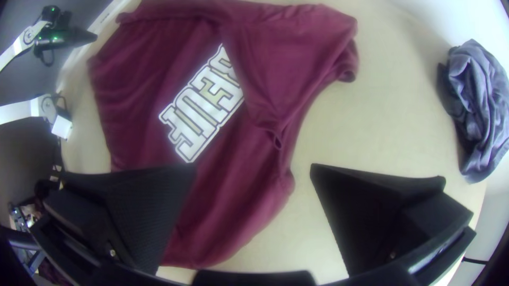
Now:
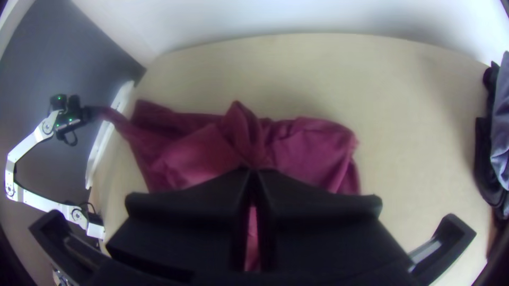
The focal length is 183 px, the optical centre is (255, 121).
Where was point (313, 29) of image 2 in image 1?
out of view
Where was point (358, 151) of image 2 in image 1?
[354, 40]
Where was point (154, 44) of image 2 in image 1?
out of view
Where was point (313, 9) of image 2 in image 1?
out of view
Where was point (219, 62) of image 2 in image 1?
out of view
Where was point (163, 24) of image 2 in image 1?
out of view
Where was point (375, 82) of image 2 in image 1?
[367, 14]
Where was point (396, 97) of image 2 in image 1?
[381, 26]
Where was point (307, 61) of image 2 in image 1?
out of view
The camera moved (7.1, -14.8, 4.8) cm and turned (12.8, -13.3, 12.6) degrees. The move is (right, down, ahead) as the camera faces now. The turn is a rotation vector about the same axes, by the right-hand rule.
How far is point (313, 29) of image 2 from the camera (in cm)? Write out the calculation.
In image 1: out of view, so can't triangulate
Depth by eye ≈ 41.5 cm
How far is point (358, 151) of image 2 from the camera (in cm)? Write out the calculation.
In image 1: (354, 40)
Lens distortion: too large to triangulate
Depth by eye ≈ 17.6 cm
